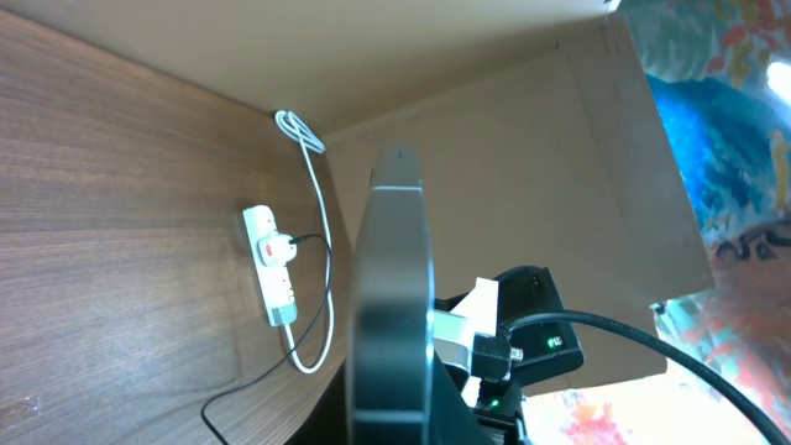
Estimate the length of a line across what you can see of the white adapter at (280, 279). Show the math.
Real size ≈ 20.4 cm
Opposite edges: (263, 205), (291, 322)
Size in pixels = sqrt((291 - 263)^2 + (322 - 205)^2) = 120 px
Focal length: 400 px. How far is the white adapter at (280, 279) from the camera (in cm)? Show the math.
Distance = focal length * real size / size in pixels = 400 * 20.4 / 120 = 68.0 cm
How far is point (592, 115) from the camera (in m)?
0.897
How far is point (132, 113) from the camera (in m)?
0.507
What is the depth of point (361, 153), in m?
1.056
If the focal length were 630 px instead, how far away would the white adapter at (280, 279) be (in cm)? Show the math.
Distance = focal length * real size / size in pixels = 630 * 20.4 / 120 = 107.1 cm
